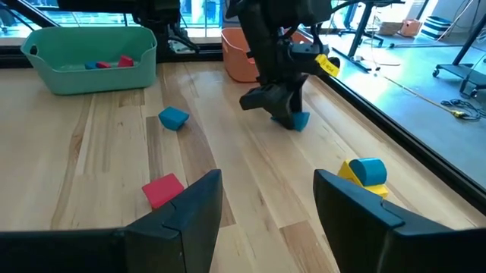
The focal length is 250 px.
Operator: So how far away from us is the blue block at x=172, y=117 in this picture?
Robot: about 385 mm
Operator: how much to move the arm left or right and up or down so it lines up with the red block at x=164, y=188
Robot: left 105 mm and down 97 mm
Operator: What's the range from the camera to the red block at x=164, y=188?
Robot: about 278 mm
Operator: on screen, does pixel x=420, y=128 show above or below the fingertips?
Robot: above
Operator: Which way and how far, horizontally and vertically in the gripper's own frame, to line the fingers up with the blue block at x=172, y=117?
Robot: left 128 mm and down 51 mm
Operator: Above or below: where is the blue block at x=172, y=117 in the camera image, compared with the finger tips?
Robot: above
